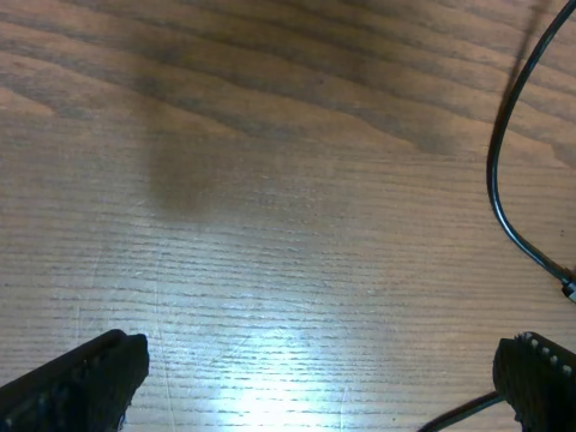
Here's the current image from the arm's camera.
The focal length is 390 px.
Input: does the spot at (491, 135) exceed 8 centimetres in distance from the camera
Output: Yes.
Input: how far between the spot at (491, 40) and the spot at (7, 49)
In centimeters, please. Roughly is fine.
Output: 21 centimetres.
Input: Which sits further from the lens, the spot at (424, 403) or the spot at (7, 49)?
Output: The spot at (424, 403).
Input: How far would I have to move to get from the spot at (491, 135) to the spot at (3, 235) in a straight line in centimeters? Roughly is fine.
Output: 23 centimetres.
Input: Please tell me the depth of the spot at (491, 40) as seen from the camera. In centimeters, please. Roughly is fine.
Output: 18 centimetres.
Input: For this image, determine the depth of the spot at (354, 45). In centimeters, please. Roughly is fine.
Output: 18 centimetres.
